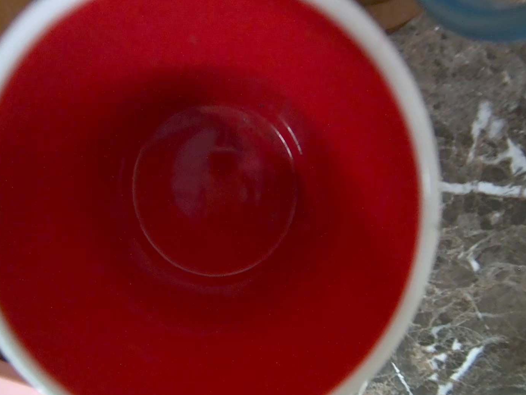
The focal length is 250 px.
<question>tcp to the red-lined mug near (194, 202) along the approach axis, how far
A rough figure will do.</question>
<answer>5 centimetres more.</answer>
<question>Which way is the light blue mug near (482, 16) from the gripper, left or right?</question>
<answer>Hmm, right.</answer>
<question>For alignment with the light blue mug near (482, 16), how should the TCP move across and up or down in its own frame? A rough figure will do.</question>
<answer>Move the gripper 6 centimetres right and 10 centimetres up.</answer>
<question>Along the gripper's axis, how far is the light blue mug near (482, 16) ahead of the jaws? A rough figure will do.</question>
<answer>1 centimetre in the pointing direction.</answer>
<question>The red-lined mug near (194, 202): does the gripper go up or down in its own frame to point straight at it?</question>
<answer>For pointing at the red-lined mug near (194, 202), the required vertical shift in the tool frame is up.</answer>
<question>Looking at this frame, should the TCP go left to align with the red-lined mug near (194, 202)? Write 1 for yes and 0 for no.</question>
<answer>1</answer>
